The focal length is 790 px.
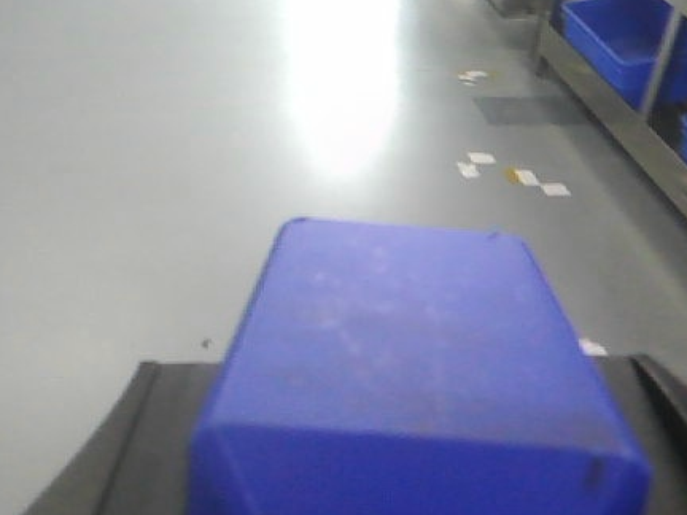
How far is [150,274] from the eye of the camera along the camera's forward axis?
5.308 feet

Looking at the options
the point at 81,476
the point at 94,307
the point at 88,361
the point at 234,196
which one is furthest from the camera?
the point at 234,196

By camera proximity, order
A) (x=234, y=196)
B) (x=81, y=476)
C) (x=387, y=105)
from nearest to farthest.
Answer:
(x=81, y=476)
(x=234, y=196)
(x=387, y=105)

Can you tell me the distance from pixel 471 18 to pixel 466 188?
46.08 inches

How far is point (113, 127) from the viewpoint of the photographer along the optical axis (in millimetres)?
2049

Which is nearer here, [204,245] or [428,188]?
[204,245]

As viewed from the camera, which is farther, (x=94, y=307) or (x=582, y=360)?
(x=94, y=307)

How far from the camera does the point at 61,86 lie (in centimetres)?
218.5

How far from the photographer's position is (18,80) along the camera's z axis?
2.194m

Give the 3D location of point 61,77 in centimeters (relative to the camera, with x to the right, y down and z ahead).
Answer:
(-79.1, -51.0, 223.2)

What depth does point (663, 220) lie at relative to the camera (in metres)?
1.893

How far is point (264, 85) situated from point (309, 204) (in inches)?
24.28

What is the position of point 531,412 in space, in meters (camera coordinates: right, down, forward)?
(0.019, 0.016, 0.080)

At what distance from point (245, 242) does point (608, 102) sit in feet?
3.448

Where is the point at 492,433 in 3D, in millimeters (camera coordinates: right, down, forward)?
(14, 17, 77)

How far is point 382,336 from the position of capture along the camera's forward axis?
92mm

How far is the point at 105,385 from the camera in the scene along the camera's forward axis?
4.558 ft

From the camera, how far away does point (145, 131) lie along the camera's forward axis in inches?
80.63

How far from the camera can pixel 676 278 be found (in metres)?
1.713

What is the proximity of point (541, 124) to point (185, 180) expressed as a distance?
3.405ft

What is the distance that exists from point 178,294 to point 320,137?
2.274ft

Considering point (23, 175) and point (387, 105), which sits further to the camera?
point (387, 105)

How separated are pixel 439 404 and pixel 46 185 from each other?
6.204 ft
